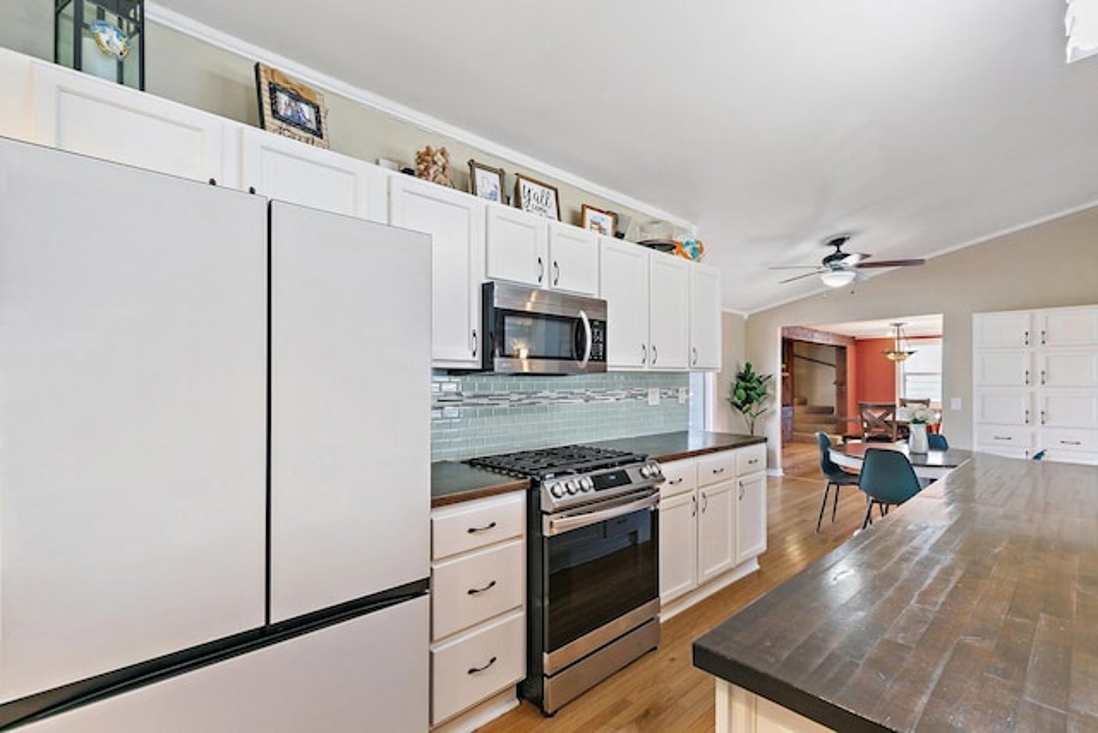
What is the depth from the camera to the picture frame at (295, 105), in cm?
199.4
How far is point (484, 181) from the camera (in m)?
2.678
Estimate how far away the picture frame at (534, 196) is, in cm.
294.3
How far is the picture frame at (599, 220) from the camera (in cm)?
333.2
